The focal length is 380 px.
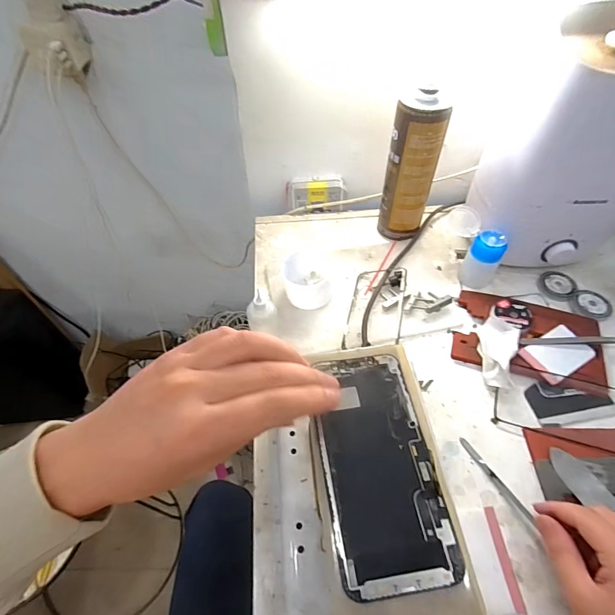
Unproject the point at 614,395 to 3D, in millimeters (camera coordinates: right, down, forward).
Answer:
(347, 100, 424)

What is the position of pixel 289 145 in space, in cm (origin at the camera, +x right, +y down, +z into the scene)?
(-2.7, -24.6, 57.8)

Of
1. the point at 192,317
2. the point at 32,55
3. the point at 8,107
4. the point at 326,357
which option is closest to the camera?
the point at 326,357

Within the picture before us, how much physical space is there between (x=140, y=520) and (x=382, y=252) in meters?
0.962

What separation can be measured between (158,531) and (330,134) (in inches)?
41.84

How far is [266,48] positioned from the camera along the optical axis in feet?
1.575

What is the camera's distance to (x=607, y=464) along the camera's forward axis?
367 mm

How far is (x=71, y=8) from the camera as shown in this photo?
529 millimetres

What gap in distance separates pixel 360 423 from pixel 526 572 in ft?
0.752

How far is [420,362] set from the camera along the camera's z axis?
0.460 m

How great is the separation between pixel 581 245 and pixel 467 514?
367 millimetres

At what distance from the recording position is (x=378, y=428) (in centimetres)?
25.5

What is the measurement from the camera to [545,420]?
40.9cm

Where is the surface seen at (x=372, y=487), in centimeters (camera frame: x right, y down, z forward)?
(4.0, 11.2, 23.2)

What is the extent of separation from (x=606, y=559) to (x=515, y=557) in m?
0.085

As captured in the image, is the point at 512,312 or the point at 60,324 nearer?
the point at 512,312

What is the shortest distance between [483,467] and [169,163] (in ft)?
2.441

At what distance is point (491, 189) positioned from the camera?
48.8cm

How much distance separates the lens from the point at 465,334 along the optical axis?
472 millimetres

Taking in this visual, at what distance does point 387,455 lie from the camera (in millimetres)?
244

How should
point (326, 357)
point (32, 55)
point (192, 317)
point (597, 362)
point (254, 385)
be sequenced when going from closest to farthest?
1. point (254, 385)
2. point (326, 357)
3. point (597, 362)
4. point (32, 55)
5. point (192, 317)

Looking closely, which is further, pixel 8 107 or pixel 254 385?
pixel 8 107

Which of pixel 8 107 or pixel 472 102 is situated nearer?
pixel 472 102
